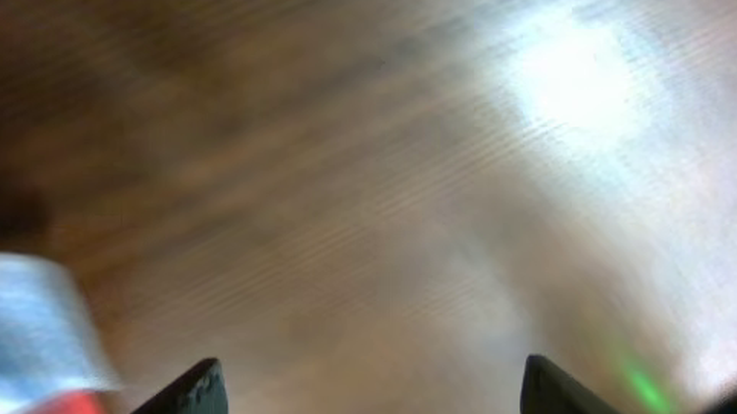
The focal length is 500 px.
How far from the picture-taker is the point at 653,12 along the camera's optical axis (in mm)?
130

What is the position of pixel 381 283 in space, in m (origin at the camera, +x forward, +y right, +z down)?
(0.149, 0.004, 0.023)

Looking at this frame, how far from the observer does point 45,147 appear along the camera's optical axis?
9.8 centimetres

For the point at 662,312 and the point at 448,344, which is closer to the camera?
the point at 448,344

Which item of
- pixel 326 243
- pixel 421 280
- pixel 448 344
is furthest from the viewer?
pixel 448 344

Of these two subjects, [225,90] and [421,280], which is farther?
[421,280]

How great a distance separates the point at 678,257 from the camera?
0.199 m

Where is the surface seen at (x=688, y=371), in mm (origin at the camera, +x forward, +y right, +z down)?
(266, 175, 90)

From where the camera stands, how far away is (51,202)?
10.4 cm

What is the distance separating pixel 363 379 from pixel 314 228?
0.069 metres

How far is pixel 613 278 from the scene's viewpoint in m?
0.191

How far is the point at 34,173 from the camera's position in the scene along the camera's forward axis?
10.0 centimetres

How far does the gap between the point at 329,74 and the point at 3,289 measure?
0.085 metres

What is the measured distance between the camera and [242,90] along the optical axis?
10.5 centimetres

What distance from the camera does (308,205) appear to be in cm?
12.6

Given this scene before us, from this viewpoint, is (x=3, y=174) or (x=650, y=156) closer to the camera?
(x=3, y=174)

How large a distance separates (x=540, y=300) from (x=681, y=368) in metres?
0.139

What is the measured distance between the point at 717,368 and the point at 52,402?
323mm

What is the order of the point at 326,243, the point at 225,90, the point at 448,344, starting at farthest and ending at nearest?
the point at 448,344, the point at 326,243, the point at 225,90

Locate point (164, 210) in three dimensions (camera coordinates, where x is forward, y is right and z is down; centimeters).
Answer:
(11.4, -4.7, 0.1)

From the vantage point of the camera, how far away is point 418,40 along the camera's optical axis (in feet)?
0.368

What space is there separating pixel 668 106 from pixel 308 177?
114 millimetres

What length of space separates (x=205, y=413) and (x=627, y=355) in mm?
211
